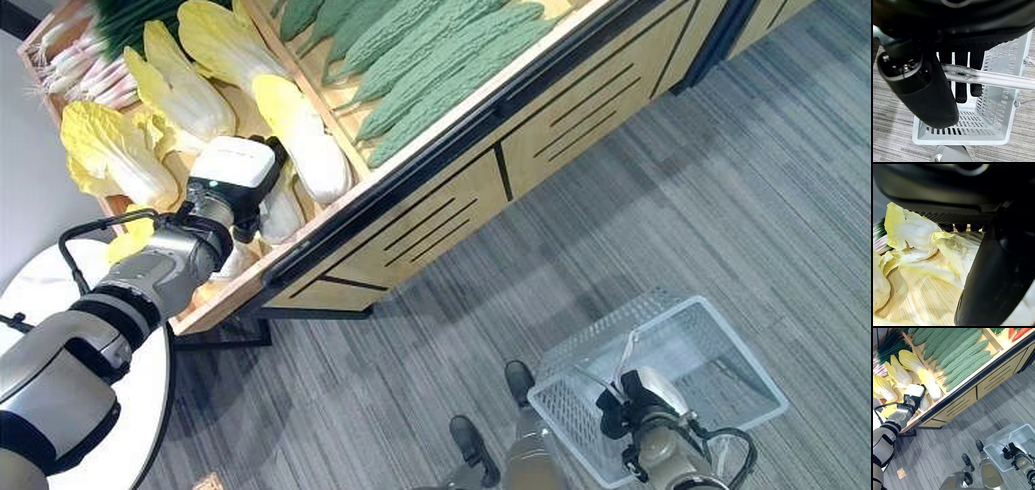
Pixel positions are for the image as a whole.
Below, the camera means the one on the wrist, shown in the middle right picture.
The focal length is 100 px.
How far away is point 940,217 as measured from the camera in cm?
7.9

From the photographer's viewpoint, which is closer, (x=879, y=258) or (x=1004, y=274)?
(x=1004, y=274)

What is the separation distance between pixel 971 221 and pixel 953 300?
12.4 centimetres

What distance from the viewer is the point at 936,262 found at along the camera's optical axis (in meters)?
0.220

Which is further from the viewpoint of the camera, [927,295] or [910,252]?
[910,252]

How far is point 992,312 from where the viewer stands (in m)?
0.058

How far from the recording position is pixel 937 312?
150 mm

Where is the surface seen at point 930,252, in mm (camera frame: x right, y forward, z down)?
(-50, 231, 18)

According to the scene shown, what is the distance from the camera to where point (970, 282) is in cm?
6.3

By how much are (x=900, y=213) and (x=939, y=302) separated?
216 millimetres

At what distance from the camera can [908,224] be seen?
25.1cm

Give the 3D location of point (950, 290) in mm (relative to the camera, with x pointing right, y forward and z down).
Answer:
(-5, 164, 73)

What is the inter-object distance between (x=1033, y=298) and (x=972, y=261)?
6.8cm

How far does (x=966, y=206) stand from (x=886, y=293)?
0.210 meters

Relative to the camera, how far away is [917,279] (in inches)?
8.37

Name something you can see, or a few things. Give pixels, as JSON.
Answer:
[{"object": "cabbage", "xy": [956, 253]}]

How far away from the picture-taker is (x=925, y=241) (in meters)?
0.229
